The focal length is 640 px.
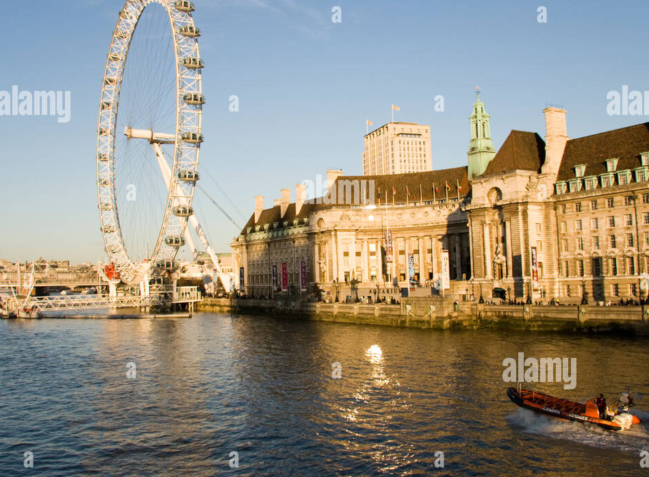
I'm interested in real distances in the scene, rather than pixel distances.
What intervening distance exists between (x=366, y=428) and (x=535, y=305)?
146 feet

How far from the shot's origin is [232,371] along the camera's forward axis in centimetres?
5391

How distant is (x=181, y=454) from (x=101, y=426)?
8.69 m

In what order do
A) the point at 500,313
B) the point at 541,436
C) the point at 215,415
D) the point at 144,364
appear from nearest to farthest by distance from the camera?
1. the point at 541,436
2. the point at 215,415
3. the point at 144,364
4. the point at 500,313

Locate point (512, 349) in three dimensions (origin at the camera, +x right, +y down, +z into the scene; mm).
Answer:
(16800, 9908, 57232)

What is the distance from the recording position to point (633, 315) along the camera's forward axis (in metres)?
61.0

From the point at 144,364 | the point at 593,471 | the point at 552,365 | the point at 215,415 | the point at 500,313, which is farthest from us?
the point at 500,313

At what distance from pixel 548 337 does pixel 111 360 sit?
43.2 metres

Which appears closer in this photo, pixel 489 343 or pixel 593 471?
pixel 593 471

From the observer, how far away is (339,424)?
34770 mm

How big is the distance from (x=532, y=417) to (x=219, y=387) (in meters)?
22.9

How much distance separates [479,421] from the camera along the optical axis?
33580 mm

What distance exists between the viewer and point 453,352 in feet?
190

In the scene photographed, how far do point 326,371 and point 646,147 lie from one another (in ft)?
160

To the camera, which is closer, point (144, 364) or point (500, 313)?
point (144, 364)

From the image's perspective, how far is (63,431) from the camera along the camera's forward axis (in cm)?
3584

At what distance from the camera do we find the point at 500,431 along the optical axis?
3178 centimetres

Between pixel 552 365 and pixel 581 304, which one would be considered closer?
pixel 552 365

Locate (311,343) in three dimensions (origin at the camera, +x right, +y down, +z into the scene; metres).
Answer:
(-1.39, 11.62, 71.55)

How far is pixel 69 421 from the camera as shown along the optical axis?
38233 millimetres

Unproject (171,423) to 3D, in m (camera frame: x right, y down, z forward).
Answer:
(-8.55, 10.37, 36.31)

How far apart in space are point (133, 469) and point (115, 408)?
541 inches

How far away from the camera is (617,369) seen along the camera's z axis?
145 feet
